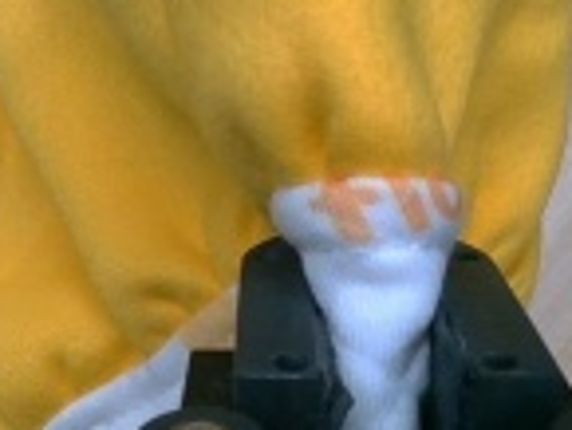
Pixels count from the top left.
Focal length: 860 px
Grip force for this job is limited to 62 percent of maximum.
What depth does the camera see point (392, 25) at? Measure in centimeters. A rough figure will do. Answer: 8 cm
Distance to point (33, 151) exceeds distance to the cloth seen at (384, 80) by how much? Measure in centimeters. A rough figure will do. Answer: 6 cm
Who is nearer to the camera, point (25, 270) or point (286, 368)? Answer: point (286, 368)
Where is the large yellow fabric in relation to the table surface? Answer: The yellow fabric is lying on the table surface.
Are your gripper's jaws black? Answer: Yes, the gripper's jaws are black.
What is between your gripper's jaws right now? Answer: White fabric with orange markings
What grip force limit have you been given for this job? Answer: 62 percent of maximum
